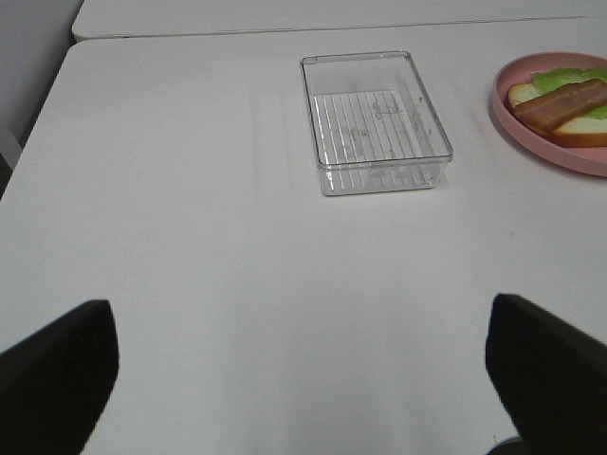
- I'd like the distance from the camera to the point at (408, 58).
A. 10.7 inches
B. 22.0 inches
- B
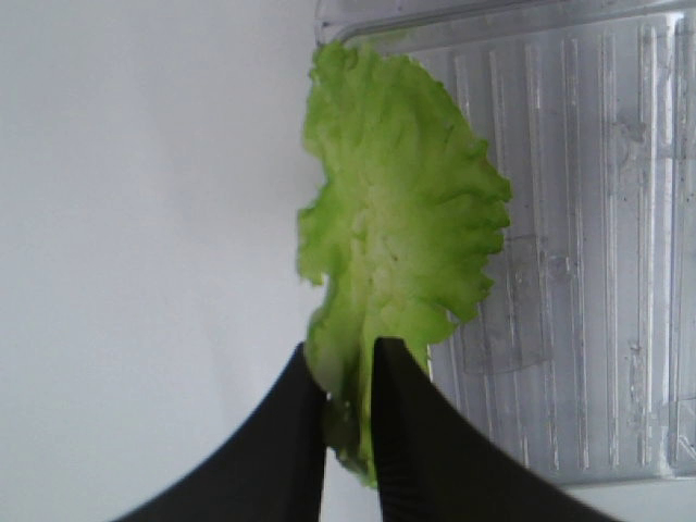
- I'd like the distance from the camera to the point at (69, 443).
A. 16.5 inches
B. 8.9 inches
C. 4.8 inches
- B
